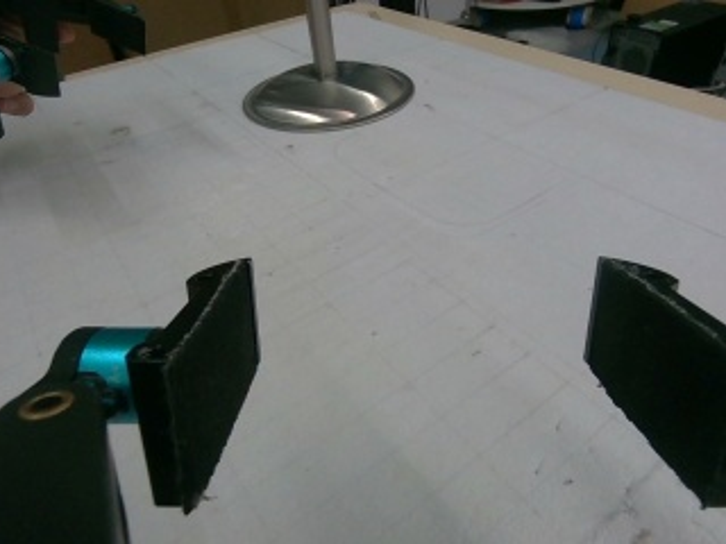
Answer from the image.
(1) Can you see whether the point at (80, 221) or the point at (407, 139) is farther from the camera?
Solution: The point at (407, 139) is the farther one.
(2) Give me the direct distance from the point at (711, 193) to the point at (221, 23). A rough figure will do.
Solution: The distance is about 186 cm.
(3) Depth estimate for the point at (221, 23), please. A rough figure will do.
Solution: 177 cm from the camera.
(4) Given 20 cm, is the point at (39, 103) nearer the camera than that? Answer yes or no.
Solution: no
(5) How far does the camera sit from the point at (711, 193)? A rough figure will do.
Solution: The point at (711, 193) sits about 27 cm away.
(6) Could you tell me how far apart the point at (423, 327) and the point at (198, 447) really are? A rough figure will do.
Solution: About 15 cm, straight-line.
(7) I'm wondering how far the point at (80, 221) is from the point at (39, 103). A rough figure will do.
Solution: Around 25 cm.
(8) What's the distance from my viewpoint to the point at (198, 447)? A rough figure will do.
Solution: It's 7 cm away.
